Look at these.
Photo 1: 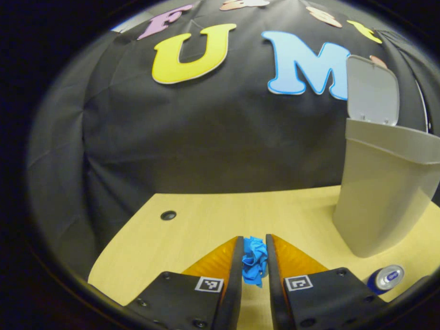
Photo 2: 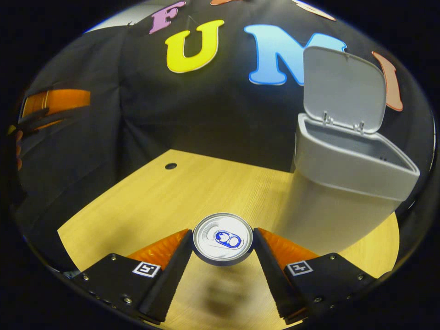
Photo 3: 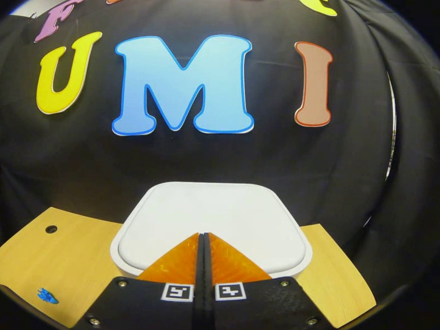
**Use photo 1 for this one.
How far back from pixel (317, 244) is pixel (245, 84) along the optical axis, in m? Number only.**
0.175

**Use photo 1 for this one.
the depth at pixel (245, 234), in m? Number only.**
0.344

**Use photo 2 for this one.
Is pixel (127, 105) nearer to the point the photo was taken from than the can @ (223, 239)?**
No

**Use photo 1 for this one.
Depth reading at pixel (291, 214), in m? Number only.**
0.385

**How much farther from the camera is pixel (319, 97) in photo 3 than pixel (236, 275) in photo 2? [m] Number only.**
0.217

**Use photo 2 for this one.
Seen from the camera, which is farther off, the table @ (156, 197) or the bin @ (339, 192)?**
table

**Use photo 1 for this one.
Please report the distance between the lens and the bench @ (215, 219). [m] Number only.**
0.422

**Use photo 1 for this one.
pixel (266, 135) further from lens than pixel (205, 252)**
Yes

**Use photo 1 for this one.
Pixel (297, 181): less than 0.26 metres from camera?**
No

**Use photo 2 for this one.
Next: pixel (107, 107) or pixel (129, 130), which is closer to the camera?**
pixel (107, 107)

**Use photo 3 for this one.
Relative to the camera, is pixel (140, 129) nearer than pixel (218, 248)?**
No

